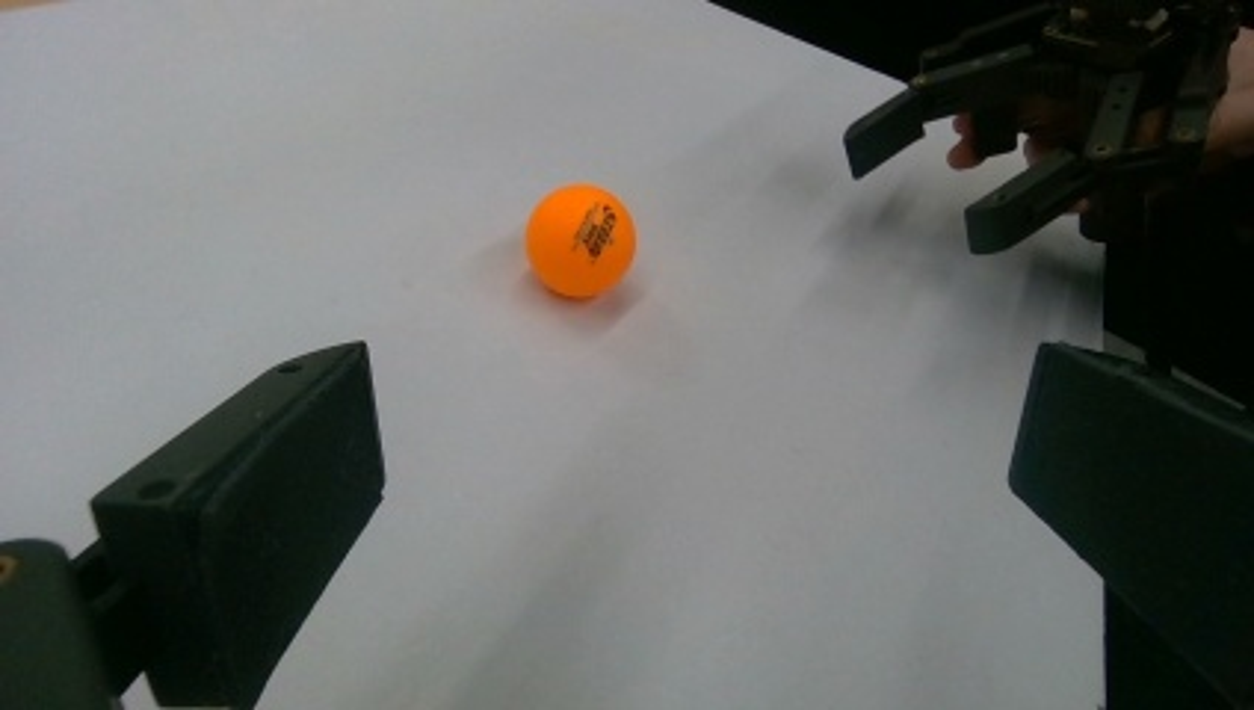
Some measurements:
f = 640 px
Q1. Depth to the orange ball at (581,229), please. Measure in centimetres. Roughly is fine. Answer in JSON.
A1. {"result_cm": 22}

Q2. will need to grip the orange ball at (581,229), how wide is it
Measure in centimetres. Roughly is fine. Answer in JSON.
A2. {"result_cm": 4}

